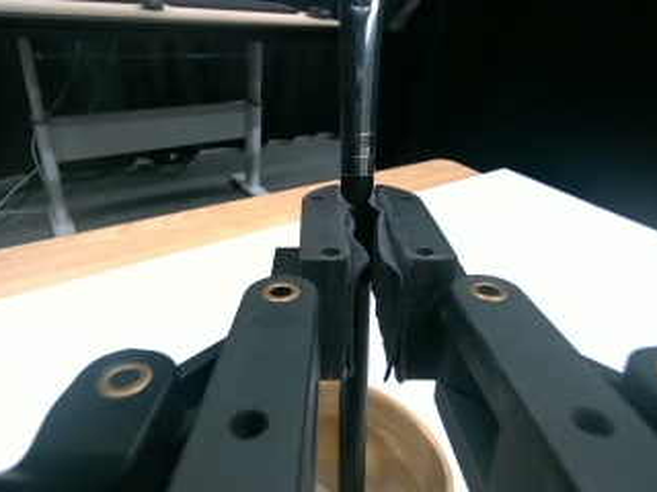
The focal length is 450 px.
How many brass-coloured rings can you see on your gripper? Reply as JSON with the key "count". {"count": 3}
Report the depth difference of the surface at column 569, row 171 with respect to the surface at column 286, row 396. I need it in centimetres. About 91.3 cm.
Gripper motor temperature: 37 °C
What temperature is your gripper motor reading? My gripper motor is reading 37 °C.
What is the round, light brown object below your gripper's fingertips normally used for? Holding things
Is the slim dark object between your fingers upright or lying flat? Upright
